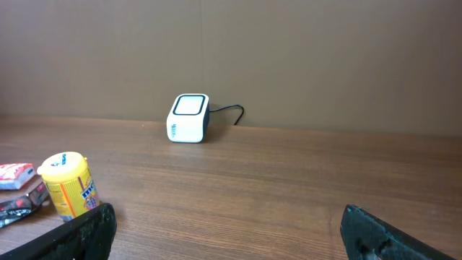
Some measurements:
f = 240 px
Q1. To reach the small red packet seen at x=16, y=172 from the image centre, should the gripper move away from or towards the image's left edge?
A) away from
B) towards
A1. B

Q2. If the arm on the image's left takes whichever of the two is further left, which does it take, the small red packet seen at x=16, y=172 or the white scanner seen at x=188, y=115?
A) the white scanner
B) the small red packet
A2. B

